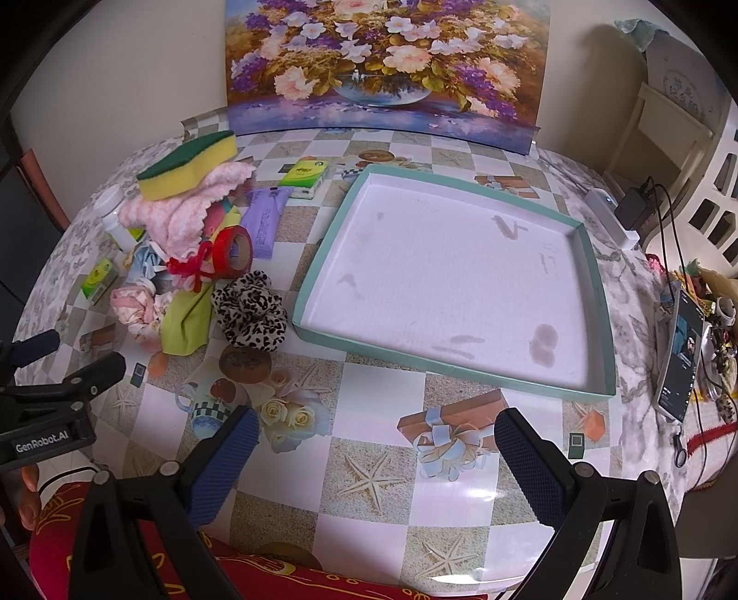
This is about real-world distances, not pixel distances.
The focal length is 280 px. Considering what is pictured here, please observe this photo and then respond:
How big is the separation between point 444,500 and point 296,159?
469 millimetres

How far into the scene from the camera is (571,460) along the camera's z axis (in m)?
0.19

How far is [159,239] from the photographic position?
0.21m

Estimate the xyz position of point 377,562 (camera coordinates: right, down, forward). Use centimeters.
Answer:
(0.2, 17.7, 15.6)

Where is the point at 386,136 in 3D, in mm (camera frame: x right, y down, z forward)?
(21, -322, 408)

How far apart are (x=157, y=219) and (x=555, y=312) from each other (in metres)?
0.40

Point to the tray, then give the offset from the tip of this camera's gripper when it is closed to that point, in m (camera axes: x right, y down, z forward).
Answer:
[595, 273], offset (0.254, -0.096, 0.119)

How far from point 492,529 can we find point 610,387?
0.541ft

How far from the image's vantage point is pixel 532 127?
0.36 metres

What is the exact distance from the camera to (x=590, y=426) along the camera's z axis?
0.20m

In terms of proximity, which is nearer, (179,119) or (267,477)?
(267,477)

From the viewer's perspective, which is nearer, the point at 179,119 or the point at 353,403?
the point at 353,403

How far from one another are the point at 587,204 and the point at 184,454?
0.64m

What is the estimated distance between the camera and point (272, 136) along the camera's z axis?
425 millimetres

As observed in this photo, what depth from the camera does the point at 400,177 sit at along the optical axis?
31.7cm

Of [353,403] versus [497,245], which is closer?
[353,403]

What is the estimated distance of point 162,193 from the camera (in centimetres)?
17.9

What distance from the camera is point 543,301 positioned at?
0.26 metres
